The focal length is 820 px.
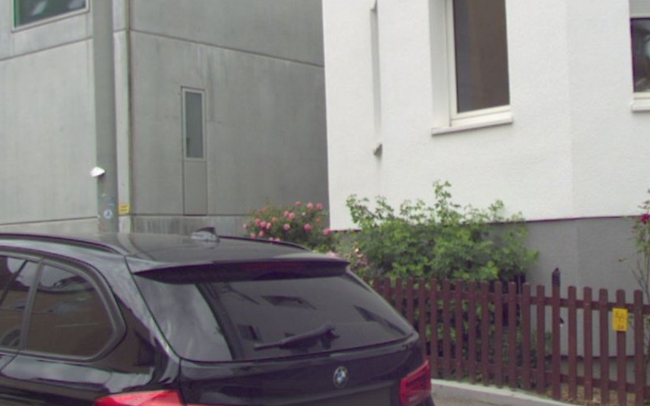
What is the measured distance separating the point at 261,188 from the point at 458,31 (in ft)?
25.2

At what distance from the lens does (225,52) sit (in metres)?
14.6

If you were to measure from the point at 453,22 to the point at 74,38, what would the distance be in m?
8.22

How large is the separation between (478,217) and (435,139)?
87cm

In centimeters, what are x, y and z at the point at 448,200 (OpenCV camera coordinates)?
(116, -2, 755)

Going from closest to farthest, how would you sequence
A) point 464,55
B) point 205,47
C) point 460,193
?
point 460,193 < point 464,55 < point 205,47

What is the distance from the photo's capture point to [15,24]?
49.0ft

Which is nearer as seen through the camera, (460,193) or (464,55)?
(460,193)

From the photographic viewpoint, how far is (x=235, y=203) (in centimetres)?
1456

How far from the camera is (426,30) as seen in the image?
774cm

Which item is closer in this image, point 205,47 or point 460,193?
point 460,193

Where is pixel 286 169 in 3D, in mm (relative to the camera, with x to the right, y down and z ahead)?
(-693, -602, 15485)

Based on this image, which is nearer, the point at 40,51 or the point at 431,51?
the point at 431,51

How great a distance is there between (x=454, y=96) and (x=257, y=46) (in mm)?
7924

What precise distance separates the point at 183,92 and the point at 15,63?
3.28m

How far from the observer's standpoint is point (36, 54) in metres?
14.5

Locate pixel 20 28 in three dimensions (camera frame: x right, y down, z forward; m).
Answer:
(-5.42, -3.04, 14.87)

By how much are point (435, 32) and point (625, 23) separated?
6.01ft

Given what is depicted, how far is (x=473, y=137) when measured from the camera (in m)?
7.33

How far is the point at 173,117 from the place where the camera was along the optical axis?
541 inches

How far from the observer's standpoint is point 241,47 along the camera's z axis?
1487cm

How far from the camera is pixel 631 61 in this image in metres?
6.61

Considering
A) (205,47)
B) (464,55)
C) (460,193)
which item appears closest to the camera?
(460,193)
